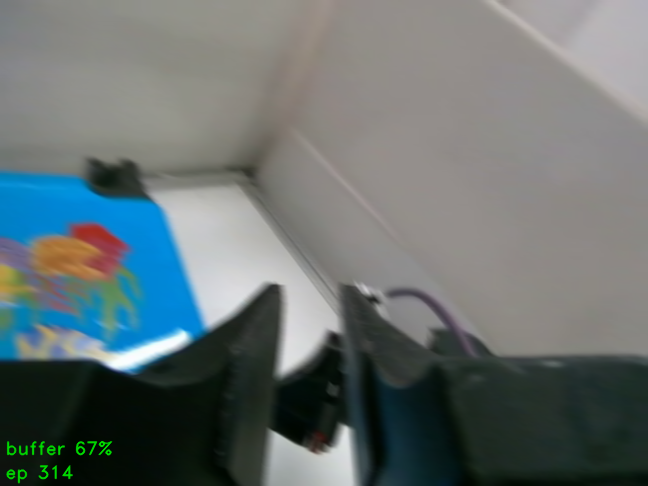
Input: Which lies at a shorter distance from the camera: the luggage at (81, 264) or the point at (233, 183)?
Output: luggage at (81, 264)
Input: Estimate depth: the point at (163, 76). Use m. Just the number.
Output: 0.634
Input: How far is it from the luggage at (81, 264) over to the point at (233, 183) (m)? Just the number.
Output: 0.584
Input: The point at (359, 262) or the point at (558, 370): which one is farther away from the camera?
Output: point at (359, 262)
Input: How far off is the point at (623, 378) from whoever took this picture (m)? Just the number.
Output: 0.033
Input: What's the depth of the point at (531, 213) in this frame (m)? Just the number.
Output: 0.608
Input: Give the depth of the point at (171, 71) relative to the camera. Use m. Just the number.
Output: 0.637
